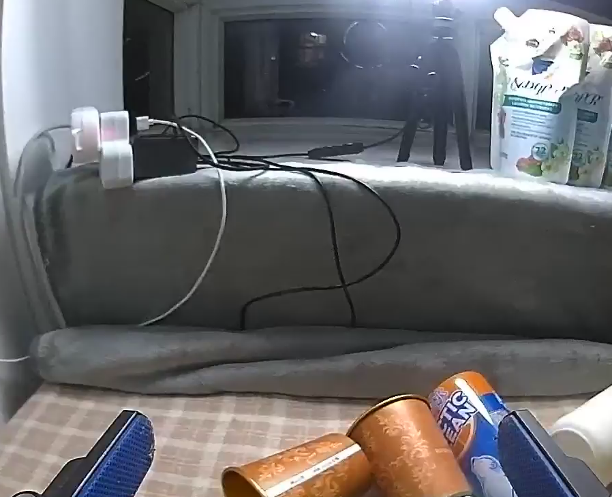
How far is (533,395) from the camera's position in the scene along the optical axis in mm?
349

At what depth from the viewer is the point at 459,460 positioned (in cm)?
25.6

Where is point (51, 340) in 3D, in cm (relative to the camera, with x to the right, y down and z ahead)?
(-26.4, 8.7, 36.8)

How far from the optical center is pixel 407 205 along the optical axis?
357 millimetres

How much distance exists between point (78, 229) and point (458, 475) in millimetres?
403

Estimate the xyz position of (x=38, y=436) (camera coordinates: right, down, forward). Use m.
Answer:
(-0.253, 0.165, 0.303)

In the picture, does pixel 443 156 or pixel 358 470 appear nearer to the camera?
pixel 358 470

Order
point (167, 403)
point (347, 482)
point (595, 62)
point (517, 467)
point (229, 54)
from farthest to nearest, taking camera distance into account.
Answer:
1. point (229, 54)
2. point (595, 62)
3. point (167, 403)
4. point (347, 482)
5. point (517, 467)

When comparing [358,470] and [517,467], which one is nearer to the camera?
[517,467]

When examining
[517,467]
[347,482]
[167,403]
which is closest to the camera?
[517,467]

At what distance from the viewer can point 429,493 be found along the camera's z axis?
0.21 metres

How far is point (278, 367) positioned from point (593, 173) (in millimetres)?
455

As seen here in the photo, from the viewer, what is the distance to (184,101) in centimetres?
101.3

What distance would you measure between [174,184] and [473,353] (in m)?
0.32

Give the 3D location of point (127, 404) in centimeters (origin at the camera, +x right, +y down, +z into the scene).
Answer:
(-17.2, 14.4, 35.5)

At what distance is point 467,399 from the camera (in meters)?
0.28

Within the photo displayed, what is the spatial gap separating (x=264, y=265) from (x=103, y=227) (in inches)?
6.61

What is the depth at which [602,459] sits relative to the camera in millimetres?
211

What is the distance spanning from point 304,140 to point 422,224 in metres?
0.79

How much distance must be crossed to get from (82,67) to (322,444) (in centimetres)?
57.5

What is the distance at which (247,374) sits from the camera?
0.37 metres

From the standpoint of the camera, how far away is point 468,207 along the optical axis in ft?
1.16

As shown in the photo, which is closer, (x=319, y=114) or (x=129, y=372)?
(x=129, y=372)
